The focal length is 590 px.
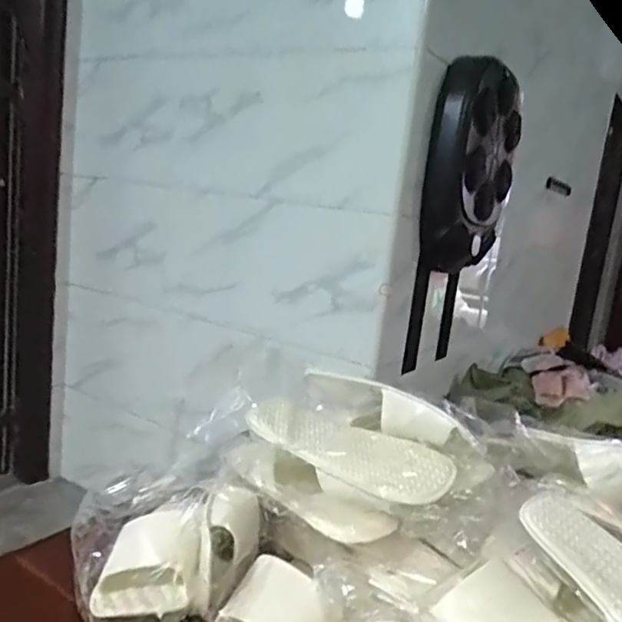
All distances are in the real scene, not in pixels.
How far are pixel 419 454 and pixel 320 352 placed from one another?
106.2 centimetres

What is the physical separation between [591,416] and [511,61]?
4.334 feet

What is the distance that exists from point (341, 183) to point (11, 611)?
47.59 inches

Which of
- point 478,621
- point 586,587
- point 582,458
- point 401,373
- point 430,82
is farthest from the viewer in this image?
point 401,373

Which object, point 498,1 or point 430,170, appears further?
point 498,1

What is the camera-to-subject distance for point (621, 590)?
537mm

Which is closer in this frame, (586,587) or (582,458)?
(586,587)

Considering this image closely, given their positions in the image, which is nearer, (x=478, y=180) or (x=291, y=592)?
(x=291, y=592)

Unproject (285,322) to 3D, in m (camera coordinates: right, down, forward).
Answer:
(-0.077, 0.033, 1.767)

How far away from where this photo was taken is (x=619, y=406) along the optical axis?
1373 mm

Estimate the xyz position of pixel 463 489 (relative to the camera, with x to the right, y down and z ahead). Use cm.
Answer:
(16.0, 18.7, 61.8)

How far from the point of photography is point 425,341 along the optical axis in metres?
1.839

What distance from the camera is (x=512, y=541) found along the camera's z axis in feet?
1.829

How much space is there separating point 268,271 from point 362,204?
38.7cm

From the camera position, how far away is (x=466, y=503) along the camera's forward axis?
600 mm

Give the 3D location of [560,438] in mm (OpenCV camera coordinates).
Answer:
(334, 170, 790)

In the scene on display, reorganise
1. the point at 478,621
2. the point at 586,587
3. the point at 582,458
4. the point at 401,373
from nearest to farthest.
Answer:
the point at 478,621 < the point at 586,587 < the point at 582,458 < the point at 401,373

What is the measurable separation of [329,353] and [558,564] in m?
1.157

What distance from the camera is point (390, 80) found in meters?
1.515

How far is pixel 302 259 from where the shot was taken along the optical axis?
5.396 ft

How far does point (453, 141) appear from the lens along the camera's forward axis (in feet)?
5.033

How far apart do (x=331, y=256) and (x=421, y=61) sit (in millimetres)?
527

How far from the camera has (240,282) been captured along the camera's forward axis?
1.831 m
